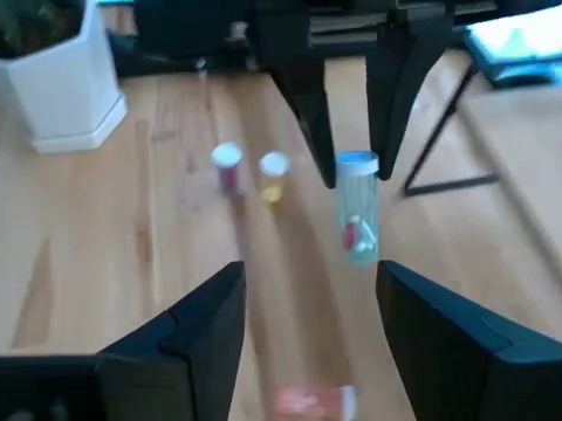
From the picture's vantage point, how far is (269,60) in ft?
0.54

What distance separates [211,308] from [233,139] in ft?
1.39

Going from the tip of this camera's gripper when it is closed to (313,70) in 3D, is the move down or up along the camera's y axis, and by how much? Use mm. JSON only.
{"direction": "up", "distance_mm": 82}

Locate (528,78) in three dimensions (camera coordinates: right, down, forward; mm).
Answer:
(235, -125, 358)

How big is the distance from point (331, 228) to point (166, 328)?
1.192 ft

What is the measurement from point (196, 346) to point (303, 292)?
12.89 inches

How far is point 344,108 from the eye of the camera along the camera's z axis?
0.52 m

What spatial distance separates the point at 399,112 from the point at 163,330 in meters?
0.17

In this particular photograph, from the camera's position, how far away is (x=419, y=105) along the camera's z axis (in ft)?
1.75

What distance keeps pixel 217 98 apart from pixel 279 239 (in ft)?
0.75

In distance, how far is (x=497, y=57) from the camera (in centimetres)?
29.7

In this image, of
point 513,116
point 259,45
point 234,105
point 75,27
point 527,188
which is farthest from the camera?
point 234,105

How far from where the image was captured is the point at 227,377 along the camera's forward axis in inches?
3.27

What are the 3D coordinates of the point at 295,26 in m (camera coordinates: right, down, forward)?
(0.006, -0.078, 0.159)

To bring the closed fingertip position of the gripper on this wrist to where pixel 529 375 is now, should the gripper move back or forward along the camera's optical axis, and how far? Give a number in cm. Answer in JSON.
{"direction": "back", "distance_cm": 5.9}

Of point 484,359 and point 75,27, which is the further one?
point 75,27

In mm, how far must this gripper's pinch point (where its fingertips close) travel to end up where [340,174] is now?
91

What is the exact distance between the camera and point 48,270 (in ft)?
1.23

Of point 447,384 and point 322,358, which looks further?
point 322,358

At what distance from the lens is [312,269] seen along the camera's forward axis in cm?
39.5

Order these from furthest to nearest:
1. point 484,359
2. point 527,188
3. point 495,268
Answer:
1. point 495,268
2. point 527,188
3. point 484,359

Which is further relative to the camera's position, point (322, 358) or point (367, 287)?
point (367, 287)

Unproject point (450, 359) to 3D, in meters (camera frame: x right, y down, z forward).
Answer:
(0.031, 0.027, 0.069)

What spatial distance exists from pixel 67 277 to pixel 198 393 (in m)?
0.37

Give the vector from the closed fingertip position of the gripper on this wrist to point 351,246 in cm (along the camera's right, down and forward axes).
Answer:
(2.8, 0.1, 9.7)

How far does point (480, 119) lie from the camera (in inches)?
12.48

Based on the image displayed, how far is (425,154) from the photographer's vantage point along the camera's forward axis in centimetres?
39.2
